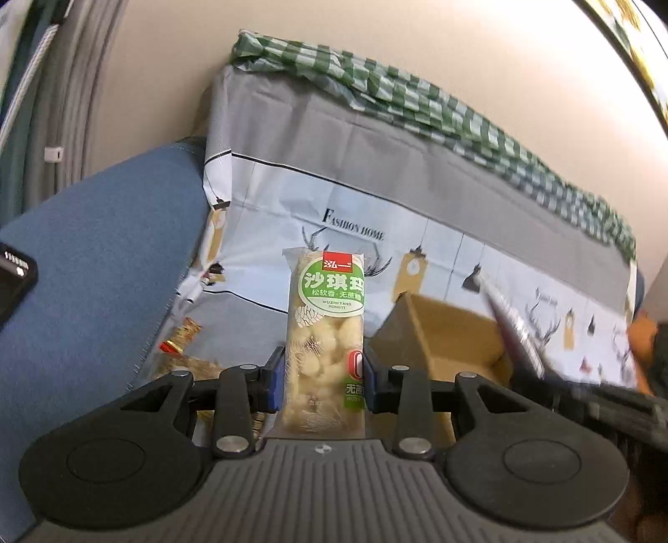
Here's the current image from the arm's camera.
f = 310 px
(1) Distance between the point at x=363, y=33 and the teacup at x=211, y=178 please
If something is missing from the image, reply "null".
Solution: null
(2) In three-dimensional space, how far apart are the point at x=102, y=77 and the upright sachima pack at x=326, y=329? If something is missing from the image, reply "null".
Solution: 933 mm
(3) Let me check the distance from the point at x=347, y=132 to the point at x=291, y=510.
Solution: 622 mm
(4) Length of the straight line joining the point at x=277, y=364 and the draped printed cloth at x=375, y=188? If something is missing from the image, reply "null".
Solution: 550 mm
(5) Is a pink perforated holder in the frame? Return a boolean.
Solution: False
